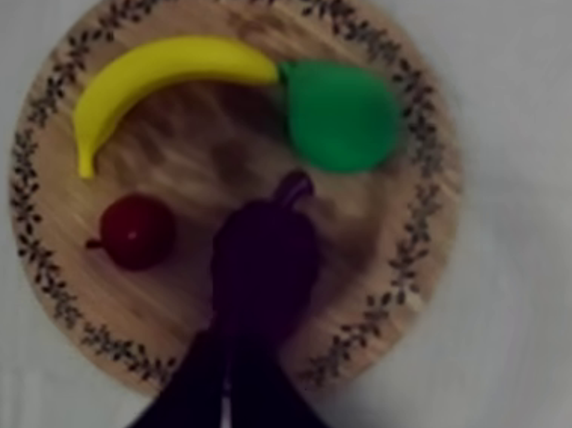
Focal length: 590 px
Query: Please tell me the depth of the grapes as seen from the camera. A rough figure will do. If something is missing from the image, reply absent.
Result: About 333 mm
